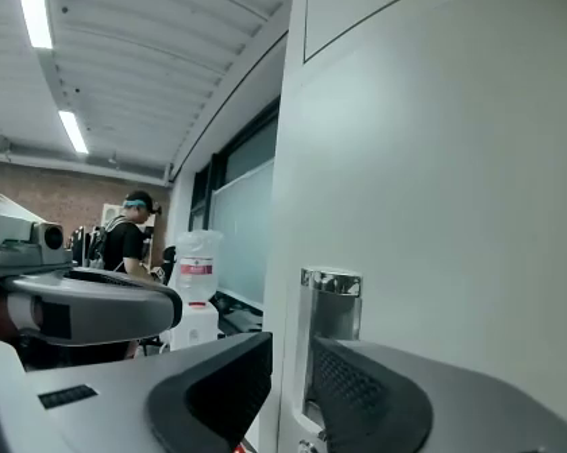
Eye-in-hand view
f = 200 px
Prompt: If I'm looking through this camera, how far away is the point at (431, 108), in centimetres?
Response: 7.3 centimetres.

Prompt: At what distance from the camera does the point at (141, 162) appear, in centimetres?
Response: 353.6 centimetres.

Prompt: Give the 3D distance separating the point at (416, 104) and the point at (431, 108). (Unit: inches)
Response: 0.3 inches.

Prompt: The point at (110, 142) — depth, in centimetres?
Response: 276.0 centimetres.

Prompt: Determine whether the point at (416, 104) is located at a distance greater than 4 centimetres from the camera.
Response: Yes.

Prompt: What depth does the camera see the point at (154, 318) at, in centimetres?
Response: 9.8 centimetres.

